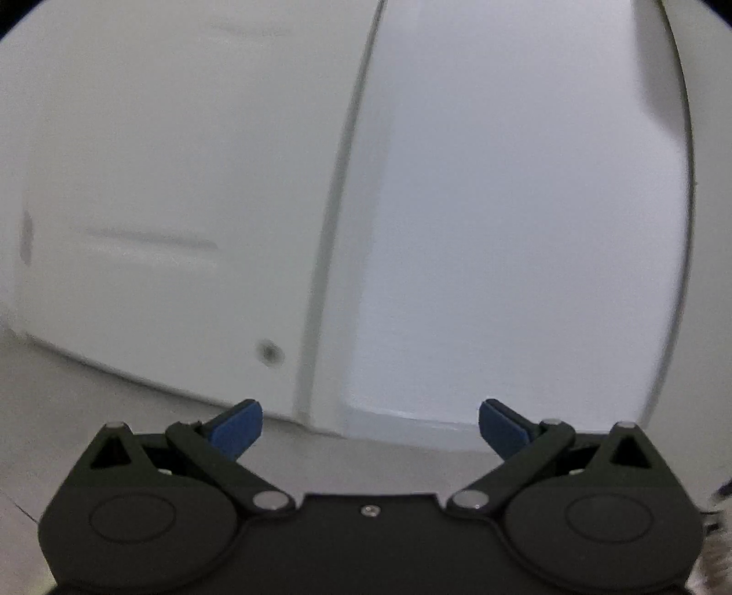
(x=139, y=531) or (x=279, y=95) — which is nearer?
(x=139, y=531)

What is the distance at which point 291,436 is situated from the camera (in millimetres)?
550

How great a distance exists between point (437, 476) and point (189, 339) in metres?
0.51

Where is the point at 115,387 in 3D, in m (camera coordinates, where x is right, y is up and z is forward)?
(-0.524, -0.148, 0.538)

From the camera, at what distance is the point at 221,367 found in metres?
0.59

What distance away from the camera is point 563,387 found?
0.59m

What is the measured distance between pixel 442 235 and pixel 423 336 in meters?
0.17

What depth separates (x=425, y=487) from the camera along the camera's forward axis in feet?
1.52

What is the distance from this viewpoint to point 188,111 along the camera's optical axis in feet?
1.67

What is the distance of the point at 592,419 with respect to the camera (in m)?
0.61

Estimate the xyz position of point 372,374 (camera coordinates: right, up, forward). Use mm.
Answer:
(-1, -104, 594)

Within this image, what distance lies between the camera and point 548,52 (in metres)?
0.48

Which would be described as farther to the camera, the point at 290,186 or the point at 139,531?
the point at 290,186

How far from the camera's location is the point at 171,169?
529mm

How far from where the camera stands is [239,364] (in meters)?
0.59

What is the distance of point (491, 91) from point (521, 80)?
0.253 feet

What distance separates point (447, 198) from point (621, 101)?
50.6 centimetres

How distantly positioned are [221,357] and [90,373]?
0.35 metres

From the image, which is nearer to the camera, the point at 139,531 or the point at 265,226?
the point at 139,531

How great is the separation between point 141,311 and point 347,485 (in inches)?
20.15

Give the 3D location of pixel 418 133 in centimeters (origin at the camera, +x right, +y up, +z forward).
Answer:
(8.0, 31.3, 52.9)
